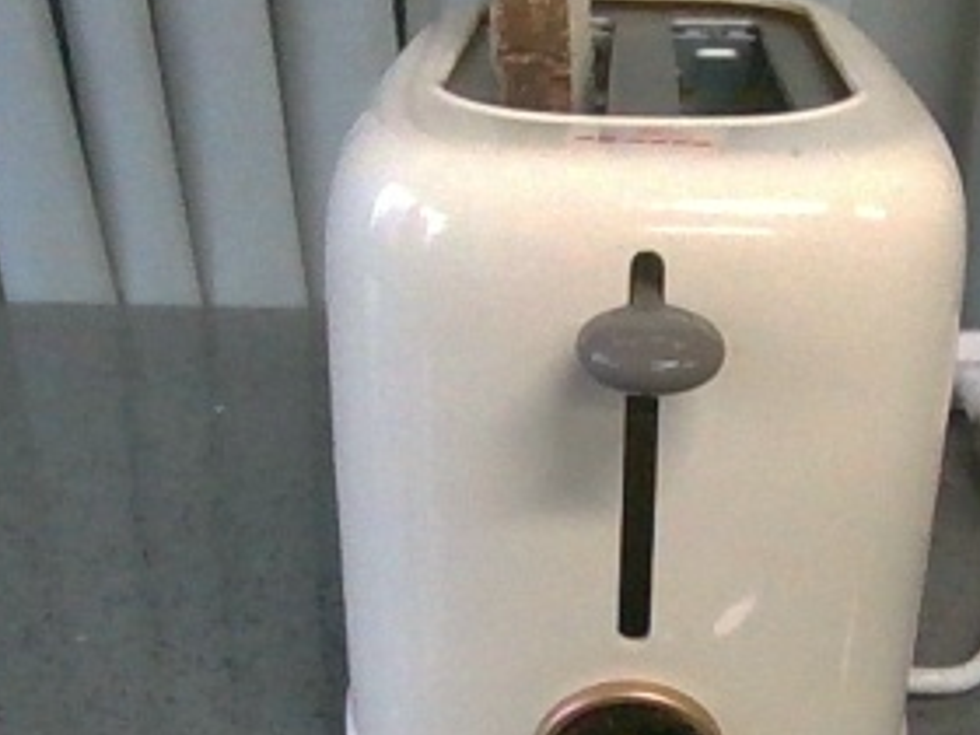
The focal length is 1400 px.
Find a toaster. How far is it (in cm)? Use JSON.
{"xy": [642, 334], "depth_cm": 22.6}
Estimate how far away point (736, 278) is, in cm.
24.1
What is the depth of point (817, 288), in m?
0.244
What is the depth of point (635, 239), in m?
0.239
